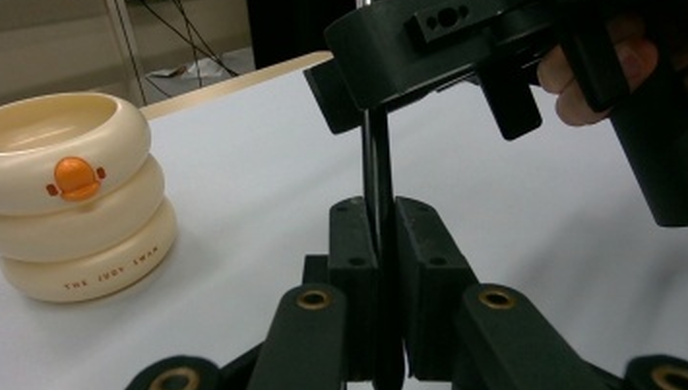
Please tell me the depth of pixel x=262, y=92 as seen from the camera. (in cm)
Its depth is about 53.9 centimeters.

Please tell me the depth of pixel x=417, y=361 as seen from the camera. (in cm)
Its depth is about 8.0 centimeters.

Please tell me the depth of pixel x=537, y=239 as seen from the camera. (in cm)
Its depth is about 29.9 centimeters.

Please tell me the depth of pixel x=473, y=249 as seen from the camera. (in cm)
Its depth is about 29.1 centimeters.

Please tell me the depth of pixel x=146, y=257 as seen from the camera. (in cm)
Its depth is about 25.3 centimeters.

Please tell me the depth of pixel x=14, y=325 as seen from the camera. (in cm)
Its depth is about 23.6 centimeters.

